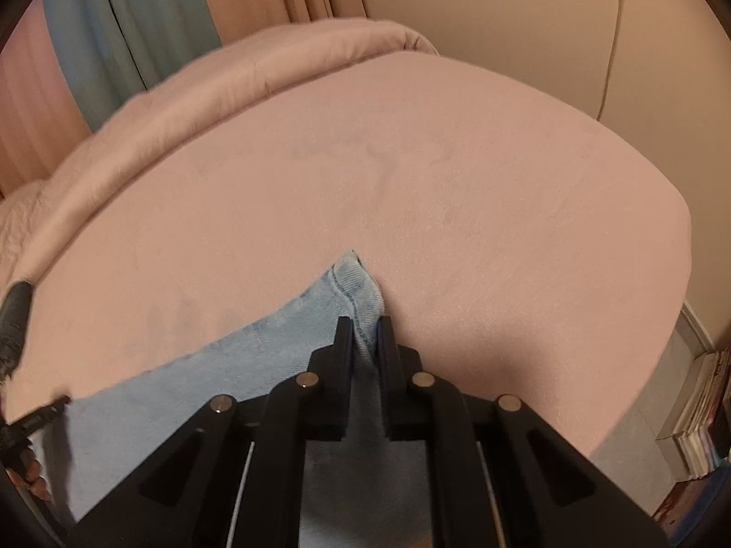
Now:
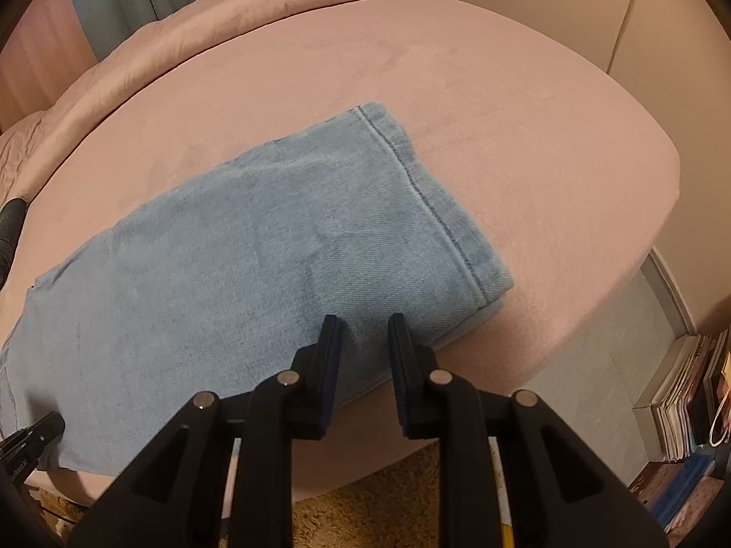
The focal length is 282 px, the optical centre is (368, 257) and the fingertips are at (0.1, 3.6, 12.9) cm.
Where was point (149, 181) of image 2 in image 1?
[149, 331]
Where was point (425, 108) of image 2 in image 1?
[423, 267]
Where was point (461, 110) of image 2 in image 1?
[462, 263]
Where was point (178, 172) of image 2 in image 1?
[176, 332]
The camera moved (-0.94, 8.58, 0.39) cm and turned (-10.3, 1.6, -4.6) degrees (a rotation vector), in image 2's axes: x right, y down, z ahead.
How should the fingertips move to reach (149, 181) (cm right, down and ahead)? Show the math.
In image 1: (149, 331)
Lens distortion: too large to triangulate
Depth ≈ 18.7 cm
Right of the camera ≈ -19.5 cm
Down from the camera ≈ -6.8 cm
Offset = (right, down, depth) - fingertips = (-19.5, -6.8, 18.7) - (0.1, 3.6, 12.9) = (-19.6, -10.4, 5.8) cm
Between the fingers? no
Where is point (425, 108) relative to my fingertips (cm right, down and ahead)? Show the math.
In image 1: (423, 267)
Lens distortion: too large to triangulate
Depth ≈ 18.6 cm
Right of the camera ≈ 4.2 cm
Down from the camera ≈ -11.1 cm
Offset = (right, down, depth) - fingertips = (4.2, -11.1, 18.6) - (0.1, 3.6, 12.9) = (4.1, -14.7, 5.7) cm
Between the fingers? no
